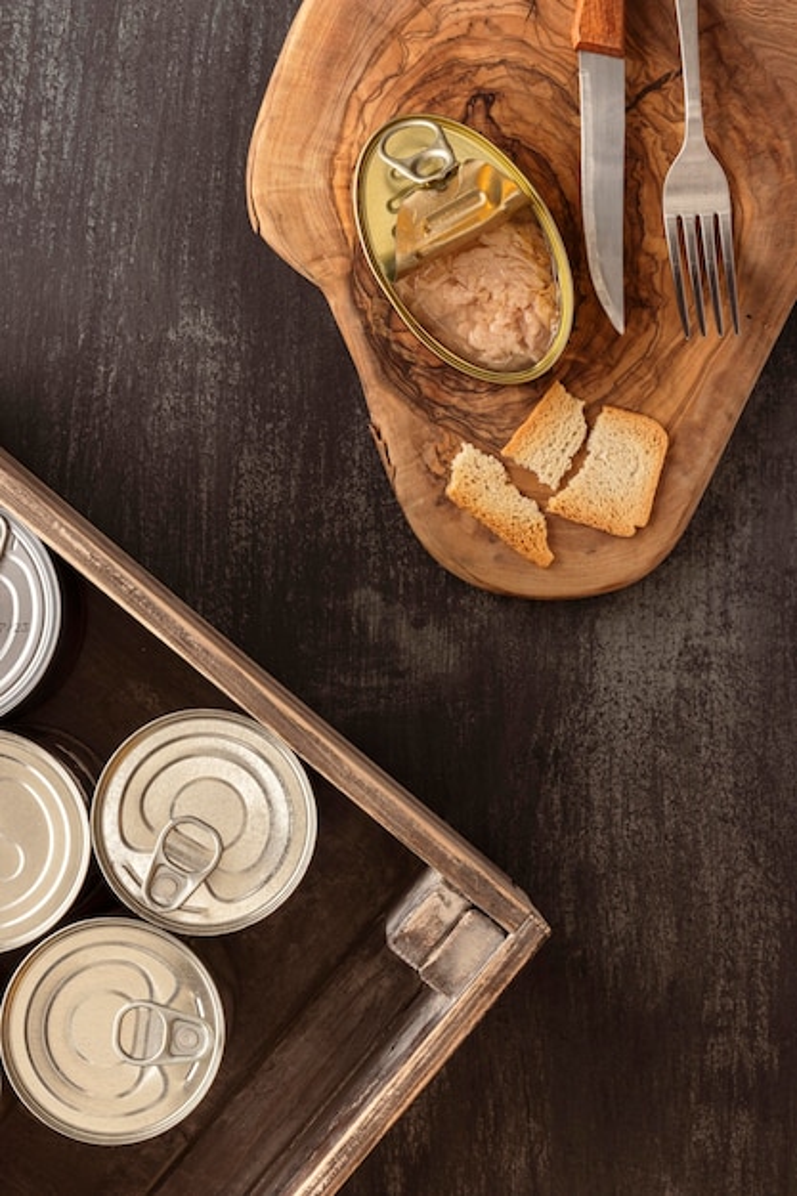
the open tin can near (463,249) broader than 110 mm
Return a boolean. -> False
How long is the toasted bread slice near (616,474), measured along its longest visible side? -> Roughly 45 mm
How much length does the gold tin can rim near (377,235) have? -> Roughly 103 mm
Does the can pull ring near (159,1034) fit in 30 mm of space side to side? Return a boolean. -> True
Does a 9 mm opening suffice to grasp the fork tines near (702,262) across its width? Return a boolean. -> False
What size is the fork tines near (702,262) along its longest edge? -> Roughly 44 mm
